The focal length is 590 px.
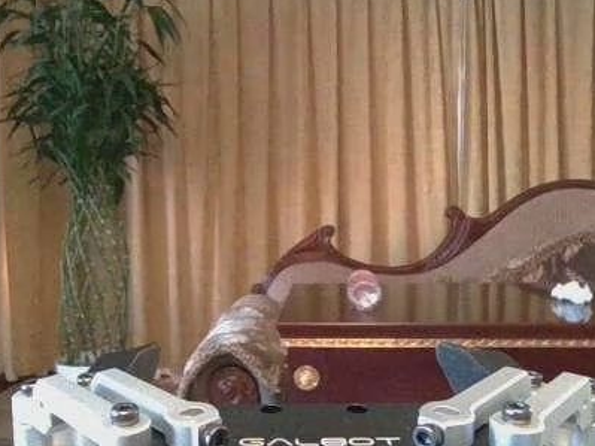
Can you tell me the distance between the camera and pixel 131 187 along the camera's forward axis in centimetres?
316.6

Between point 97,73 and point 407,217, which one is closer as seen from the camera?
point 97,73

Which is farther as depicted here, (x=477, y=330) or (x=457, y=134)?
(x=457, y=134)

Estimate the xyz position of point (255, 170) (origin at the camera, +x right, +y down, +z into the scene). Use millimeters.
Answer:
(-227, -282, 3153)

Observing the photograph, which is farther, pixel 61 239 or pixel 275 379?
pixel 61 239

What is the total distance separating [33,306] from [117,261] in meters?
0.953

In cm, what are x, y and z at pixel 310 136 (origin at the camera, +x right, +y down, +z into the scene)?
(6.9, -46.2, 313.4)

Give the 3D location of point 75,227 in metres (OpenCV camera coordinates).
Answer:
(-0.947, 0.018, 2.457)

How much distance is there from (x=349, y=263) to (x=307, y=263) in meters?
0.183

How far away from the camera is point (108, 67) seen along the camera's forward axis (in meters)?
2.436

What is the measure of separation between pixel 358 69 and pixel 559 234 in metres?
1.317

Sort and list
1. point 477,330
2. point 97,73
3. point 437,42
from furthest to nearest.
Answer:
point 437,42 → point 97,73 → point 477,330

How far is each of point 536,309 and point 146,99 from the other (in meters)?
1.903

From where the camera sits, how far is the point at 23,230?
3.189 m

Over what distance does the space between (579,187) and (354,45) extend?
51.92 inches

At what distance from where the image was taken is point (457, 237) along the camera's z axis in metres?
2.621

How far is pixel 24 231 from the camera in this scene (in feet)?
10.469

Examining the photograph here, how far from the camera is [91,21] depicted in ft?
8.338

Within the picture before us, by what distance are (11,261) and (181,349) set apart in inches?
42.11

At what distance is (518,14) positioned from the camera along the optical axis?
3.103 metres

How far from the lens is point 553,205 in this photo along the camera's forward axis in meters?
2.566

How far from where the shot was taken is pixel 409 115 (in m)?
3.114

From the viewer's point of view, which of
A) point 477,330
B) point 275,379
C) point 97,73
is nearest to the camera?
point 477,330
